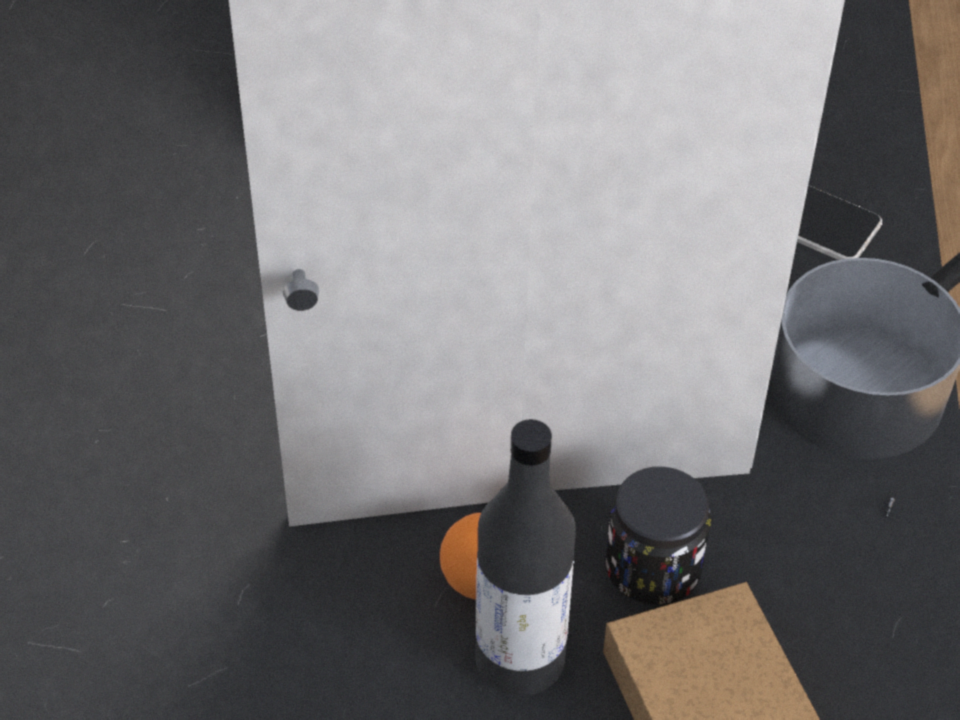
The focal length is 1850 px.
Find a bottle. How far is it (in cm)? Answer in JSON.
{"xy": [524, 572], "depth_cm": 140.6}
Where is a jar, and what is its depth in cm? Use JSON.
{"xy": [658, 535], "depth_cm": 153.3}
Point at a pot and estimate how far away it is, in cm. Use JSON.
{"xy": [868, 350], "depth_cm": 179.4}
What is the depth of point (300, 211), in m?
1.36
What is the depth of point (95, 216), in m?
1.91
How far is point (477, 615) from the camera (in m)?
1.50
